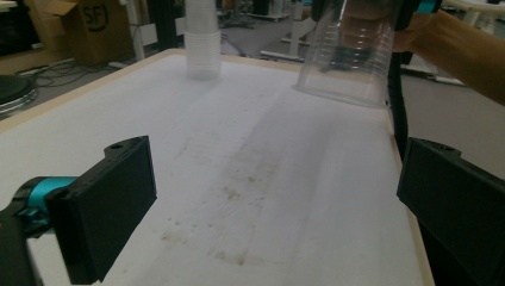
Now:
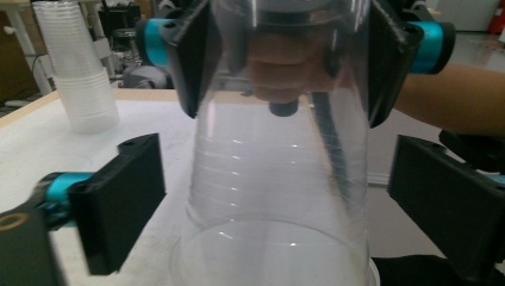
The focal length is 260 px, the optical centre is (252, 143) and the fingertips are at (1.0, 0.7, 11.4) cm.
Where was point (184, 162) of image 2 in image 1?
[269, 108]
